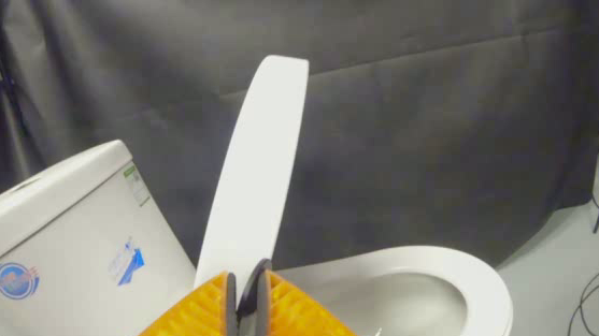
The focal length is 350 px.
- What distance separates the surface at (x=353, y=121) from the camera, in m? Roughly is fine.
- Roughly 0.71m from the viewpoint.
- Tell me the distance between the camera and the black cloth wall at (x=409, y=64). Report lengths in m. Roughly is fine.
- Roughly 0.66m from the viewpoint.
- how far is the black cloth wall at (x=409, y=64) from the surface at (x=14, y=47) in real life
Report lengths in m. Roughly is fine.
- It's about 0.86m.
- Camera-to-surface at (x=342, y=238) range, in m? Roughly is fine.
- Roughly 0.83m.
